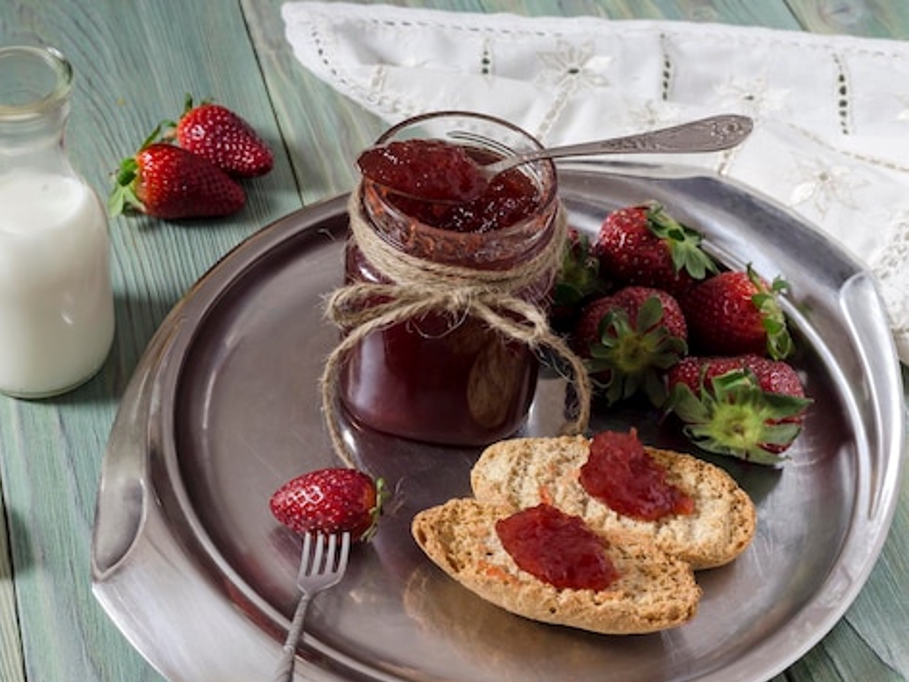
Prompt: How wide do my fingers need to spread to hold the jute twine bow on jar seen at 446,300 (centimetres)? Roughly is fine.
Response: 8 centimetres.

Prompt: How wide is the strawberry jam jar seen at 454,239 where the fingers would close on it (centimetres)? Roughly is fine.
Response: 7 centimetres.

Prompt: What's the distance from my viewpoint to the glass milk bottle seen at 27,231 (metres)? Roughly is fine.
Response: 0.80 metres.

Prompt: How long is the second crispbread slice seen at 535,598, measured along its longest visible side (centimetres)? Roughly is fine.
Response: 10 centimetres.

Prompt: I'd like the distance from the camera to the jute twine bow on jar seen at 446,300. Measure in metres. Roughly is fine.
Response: 0.76 metres.

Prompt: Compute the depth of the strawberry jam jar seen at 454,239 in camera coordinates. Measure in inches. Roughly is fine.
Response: 30 inches.

